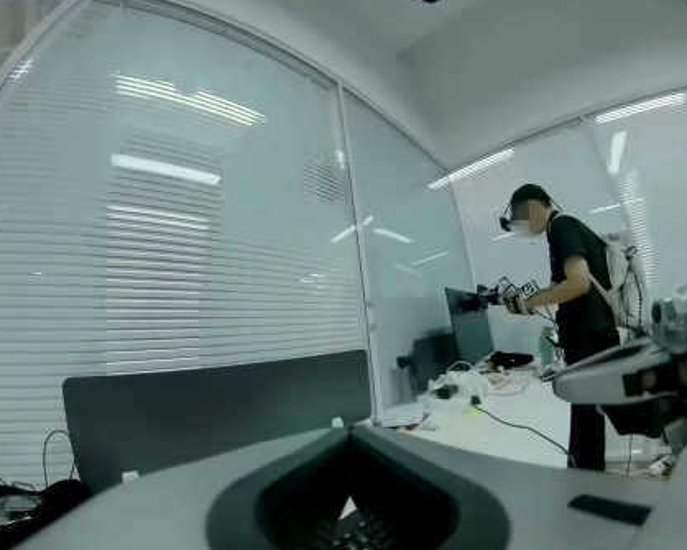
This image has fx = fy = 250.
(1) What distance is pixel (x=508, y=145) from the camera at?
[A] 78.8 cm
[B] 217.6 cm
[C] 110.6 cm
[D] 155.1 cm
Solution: [D]
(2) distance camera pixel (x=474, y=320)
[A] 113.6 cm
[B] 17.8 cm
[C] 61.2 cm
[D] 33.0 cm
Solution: [A]
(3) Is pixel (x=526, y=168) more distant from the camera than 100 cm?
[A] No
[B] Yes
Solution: [B]
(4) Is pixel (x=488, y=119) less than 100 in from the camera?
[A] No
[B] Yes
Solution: [B]
